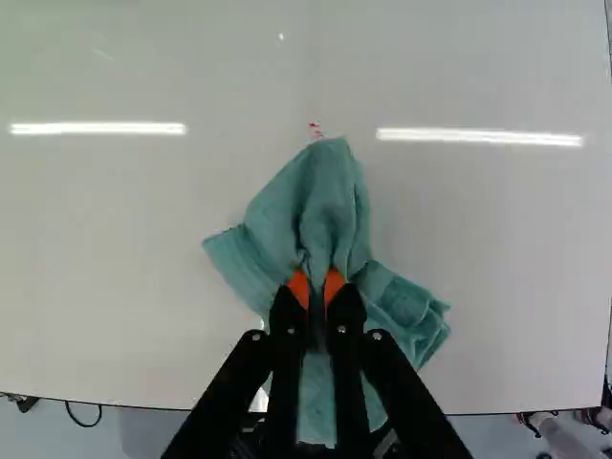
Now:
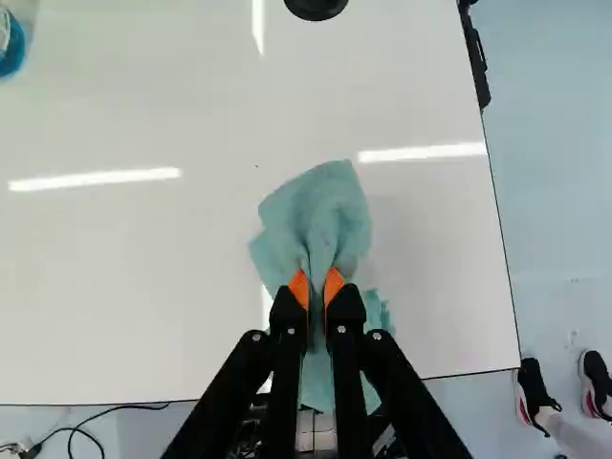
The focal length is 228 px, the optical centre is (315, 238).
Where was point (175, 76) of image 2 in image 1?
out of view
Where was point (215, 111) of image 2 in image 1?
[263, 37]
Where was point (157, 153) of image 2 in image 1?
[178, 90]
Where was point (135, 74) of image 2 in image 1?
out of view
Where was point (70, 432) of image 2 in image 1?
hidden
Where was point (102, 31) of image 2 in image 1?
out of view
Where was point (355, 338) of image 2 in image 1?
on the gripper
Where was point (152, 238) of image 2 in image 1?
[168, 208]
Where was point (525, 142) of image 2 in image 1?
hidden
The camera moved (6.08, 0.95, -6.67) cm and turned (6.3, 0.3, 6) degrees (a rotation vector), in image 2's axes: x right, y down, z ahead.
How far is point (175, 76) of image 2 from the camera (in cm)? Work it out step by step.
Match in image 1: out of view, so can't triangulate
Depth ≈ 28.9 cm
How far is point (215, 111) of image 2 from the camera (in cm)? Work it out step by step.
Match in image 1: (263, 37)
Lens distortion: small
Corrected for the turn = (263, 37) rotated by (-6.3, -0.3, -6) degrees = (248, 83)
Disparity in x = 248 − 215 = 33 px
Pixels from centre = 248 − 315 = -67 px
Depth = (focal length × move right − pixels from centre × move ahead) / disparity = (228 × 6.08 − (-67) × (-6.67)) / 33 = (1386.24 − 446.89) / 33 = 939.35 / 33 = 28.5 cm
